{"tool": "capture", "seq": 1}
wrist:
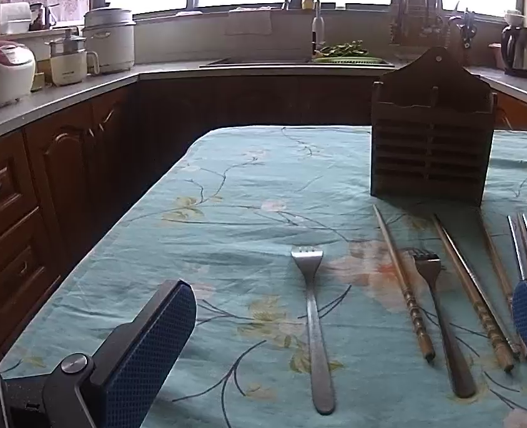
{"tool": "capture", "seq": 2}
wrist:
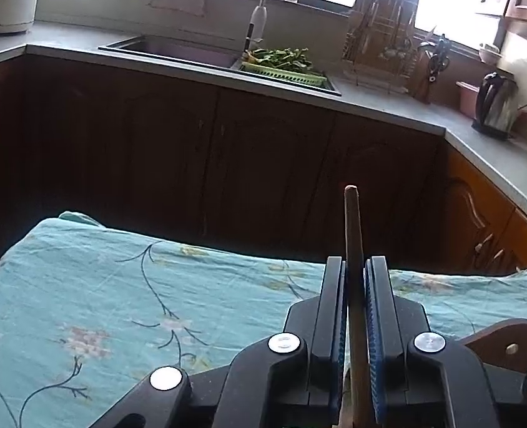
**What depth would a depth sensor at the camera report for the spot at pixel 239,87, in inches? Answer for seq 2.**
41.4

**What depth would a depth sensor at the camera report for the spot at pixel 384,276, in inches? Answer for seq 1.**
12.5

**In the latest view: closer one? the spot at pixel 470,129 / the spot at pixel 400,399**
spot at pixel 400,399

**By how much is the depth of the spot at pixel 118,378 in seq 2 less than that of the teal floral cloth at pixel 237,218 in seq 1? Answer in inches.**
6.7

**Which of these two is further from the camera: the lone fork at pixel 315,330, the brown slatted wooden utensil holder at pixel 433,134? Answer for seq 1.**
brown slatted wooden utensil holder

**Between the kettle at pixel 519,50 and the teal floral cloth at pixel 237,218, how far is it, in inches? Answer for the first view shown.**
64.7

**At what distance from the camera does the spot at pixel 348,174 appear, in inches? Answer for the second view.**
46.6

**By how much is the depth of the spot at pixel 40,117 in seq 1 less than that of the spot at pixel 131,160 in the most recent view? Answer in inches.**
7.1

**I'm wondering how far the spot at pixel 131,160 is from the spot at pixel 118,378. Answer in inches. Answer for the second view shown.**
39.3

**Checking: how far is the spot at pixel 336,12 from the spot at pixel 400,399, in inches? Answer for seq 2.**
65.2

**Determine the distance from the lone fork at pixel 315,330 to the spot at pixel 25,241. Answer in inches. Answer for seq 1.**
39.1

